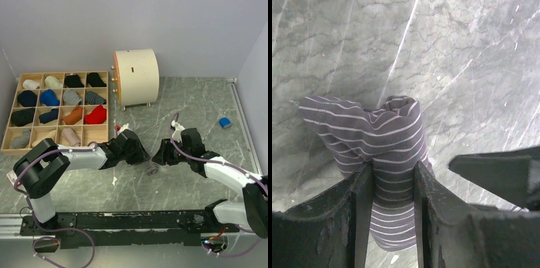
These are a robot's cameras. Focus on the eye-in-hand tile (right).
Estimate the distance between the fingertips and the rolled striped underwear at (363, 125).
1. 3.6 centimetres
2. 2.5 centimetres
1.
